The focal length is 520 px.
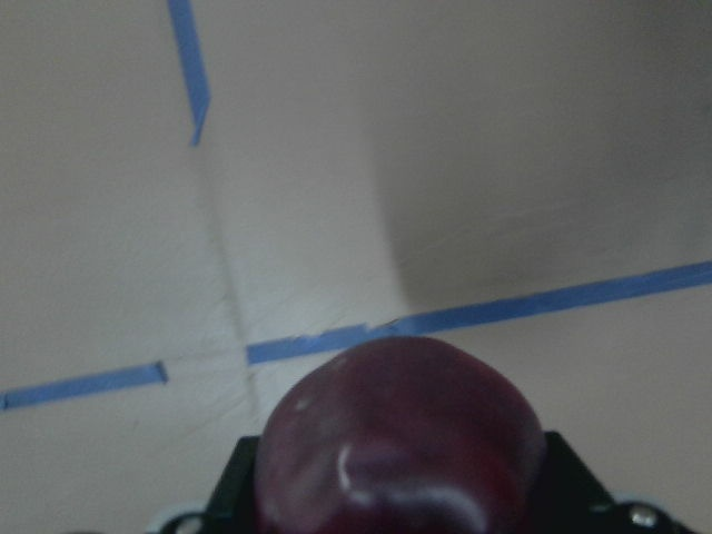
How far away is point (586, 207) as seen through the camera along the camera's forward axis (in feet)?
0.721

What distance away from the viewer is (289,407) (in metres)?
0.141

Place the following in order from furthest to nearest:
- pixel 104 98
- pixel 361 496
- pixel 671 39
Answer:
pixel 104 98 → pixel 671 39 → pixel 361 496

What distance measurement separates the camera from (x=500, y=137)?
0.218 m

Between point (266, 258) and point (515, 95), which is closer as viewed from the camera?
point (515, 95)

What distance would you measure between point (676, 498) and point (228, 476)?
221mm

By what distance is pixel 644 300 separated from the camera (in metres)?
0.225

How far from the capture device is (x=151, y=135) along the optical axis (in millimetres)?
232

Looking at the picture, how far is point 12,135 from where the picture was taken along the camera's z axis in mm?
238

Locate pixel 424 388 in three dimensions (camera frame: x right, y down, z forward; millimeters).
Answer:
(17, 31, 130)

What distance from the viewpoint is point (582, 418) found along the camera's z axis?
0.778ft

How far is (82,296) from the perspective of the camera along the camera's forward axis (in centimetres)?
24.9

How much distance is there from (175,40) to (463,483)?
0.683ft

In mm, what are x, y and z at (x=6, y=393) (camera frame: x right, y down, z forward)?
(-180, 65, 263)

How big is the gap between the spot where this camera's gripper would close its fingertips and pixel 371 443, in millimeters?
44

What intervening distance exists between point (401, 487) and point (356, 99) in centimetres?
16.0

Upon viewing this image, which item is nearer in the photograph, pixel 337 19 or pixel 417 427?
pixel 417 427

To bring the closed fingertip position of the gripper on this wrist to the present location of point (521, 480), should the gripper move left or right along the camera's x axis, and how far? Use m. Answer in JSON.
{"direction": "right", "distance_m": 0.027}

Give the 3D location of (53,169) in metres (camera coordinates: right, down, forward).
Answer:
(-0.141, -0.045, 0.239)

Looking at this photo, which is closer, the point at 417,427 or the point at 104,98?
the point at 417,427

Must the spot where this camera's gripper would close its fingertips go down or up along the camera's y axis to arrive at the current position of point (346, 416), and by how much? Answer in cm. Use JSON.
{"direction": "up", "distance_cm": 2.1}

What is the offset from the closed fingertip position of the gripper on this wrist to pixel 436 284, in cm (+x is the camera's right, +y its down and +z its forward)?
(2.3, -5.0, 7.2)

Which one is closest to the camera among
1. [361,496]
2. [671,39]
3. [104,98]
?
[361,496]

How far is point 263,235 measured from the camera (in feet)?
0.772

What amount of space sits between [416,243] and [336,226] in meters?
0.036

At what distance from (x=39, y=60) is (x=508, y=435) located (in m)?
0.247
